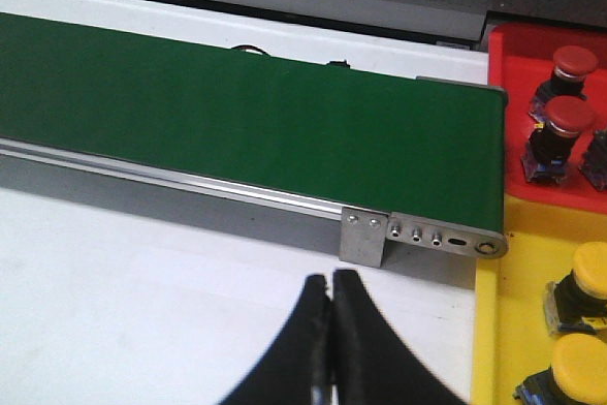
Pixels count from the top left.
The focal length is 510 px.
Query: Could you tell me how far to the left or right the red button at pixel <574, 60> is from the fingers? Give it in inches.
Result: From here, 8.3 in right.
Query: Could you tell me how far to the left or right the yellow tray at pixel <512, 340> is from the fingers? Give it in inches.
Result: From here, 5.0 in right.
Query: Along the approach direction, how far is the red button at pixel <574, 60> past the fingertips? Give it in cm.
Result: 35.7 cm.
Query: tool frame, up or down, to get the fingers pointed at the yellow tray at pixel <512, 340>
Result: It's down.
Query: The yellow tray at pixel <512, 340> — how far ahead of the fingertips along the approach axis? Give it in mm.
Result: That'd be 200 mm.
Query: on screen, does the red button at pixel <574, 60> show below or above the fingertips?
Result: The red button at pixel <574, 60> appears above the fingertips in the camera image.
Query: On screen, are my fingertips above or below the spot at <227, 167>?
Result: The fingertips appear below the spot at <227, 167> in the image.
